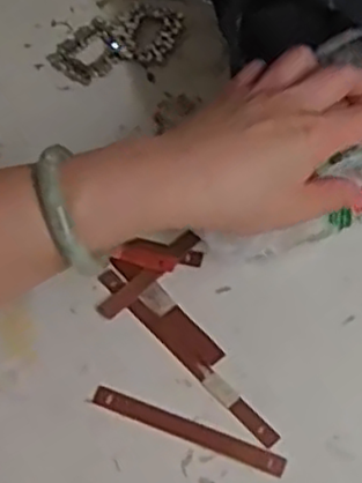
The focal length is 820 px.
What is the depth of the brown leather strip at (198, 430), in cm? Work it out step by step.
Endpoints: (94, 393), (284, 469)
Actual size ~ 11.0 cm
Apparent size = sqrt((284 - 94)**2 + (469 - 393)**2) = 205 px
Distance = focal length * actual size / apparent size = 820 * 11.0 / 205 = 44.0 cm
